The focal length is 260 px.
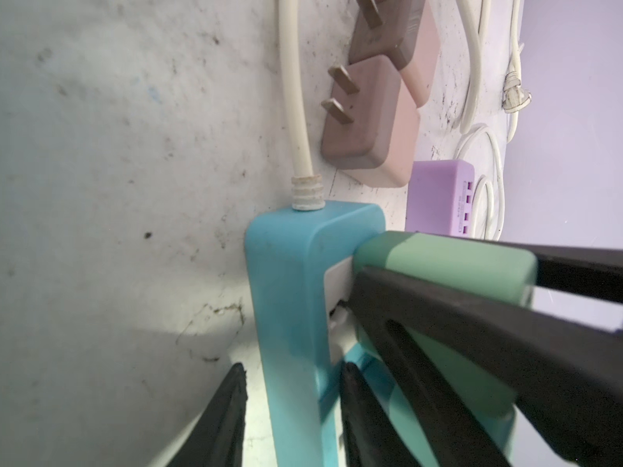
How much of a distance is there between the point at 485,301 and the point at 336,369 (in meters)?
0.051

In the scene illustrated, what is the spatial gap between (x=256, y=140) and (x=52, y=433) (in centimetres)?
9.5

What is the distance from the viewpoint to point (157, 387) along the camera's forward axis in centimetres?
7.9

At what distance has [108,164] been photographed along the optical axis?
0.208 feet

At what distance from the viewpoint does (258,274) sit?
9.1 cm

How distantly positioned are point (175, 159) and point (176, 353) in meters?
0.057

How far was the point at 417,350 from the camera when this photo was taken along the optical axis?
0.247ft

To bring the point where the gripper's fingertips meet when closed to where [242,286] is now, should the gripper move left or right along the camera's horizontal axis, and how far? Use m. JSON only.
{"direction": "left", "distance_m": 0.019}

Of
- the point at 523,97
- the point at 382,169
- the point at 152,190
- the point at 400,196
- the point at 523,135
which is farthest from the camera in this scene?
the point at 523,135

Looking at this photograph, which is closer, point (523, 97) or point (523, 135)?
point (523, 97)

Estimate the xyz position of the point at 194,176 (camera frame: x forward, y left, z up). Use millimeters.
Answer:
(80, 37, 17)

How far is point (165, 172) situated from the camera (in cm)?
7.4

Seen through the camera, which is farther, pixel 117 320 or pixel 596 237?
pixel 596 237

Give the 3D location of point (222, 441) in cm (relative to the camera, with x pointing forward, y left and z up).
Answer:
(6.4, 2.2, -4.8)

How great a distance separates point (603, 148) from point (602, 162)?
0.069 ft

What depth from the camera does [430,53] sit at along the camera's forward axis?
13.8 cm

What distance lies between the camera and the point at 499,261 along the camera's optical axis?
74 mm

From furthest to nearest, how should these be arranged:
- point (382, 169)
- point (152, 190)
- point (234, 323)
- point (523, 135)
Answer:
point (523, 135) → point (382, 169) → point (234, 323) → point (152, 190)

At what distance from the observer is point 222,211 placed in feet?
0.291

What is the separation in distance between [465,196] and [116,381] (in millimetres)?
218

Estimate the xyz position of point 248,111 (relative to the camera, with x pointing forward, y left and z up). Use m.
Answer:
(0.091, 0.023, 0.040)

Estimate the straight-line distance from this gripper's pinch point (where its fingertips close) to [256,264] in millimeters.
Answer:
42

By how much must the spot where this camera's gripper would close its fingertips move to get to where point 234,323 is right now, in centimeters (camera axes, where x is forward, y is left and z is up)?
(0.3, 2.2, 1.8)

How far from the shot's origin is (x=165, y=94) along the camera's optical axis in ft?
0.233

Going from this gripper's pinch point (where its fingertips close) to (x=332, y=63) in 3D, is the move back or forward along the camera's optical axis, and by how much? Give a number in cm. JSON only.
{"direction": "forward", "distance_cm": 2.7}

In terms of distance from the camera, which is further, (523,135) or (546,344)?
(523,135)

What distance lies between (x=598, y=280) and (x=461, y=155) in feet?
0.758
